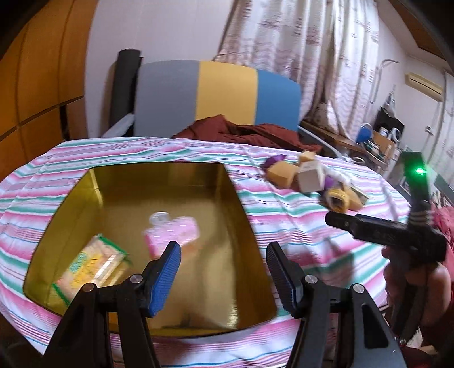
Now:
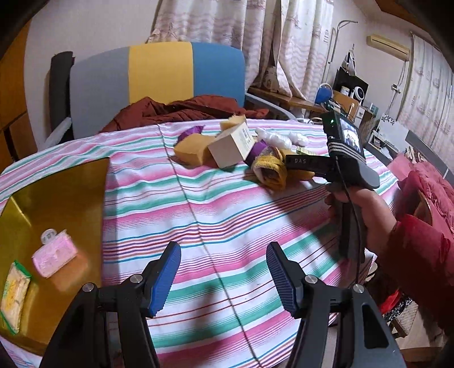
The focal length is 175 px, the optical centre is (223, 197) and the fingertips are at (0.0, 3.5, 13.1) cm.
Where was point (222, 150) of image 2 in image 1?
[307, 179]
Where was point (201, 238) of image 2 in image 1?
[301, 240]
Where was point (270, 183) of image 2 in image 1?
[336, 209]
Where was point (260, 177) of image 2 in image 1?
[330, 204]
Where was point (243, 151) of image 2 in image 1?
[321, 183]
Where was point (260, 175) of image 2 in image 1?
[330, 203]
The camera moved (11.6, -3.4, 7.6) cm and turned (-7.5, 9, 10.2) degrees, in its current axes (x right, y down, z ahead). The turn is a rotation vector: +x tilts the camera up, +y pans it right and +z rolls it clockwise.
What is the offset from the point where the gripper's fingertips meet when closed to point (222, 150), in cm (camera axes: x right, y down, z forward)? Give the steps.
In image 1: (307, 179)
Lens distortion: too large to triangulate
Estimated depth ≈ 28.7 cm
Right of the camera ≈ -0.2 cm
Down from the camera ≈ -7.9 cm
Offset = (right, down, depth) - fingertips = (-0.2, -7.9, 28.7) - (0.0, 3.5, 13.1) = (-0.2, -11.4, 15.6) cm
Is that point where the fingertips would close? no
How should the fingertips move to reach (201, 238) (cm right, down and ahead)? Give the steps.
In image 1: (301, 240)
Lens distortion: too large to triangulate
Estimated depth ≈ 20.1 cm
Right of the camera ≈ -2.5 cm
Down from the camera ≈ 4.9 cm
Offset = (right, down, depth) - fingertips = (-2.5, 4.9, 20.1) - (0.0, 3.5, 13.1) = (-2.5, 1.4, 7.0) cm
Is that point where the fingertips would close? no
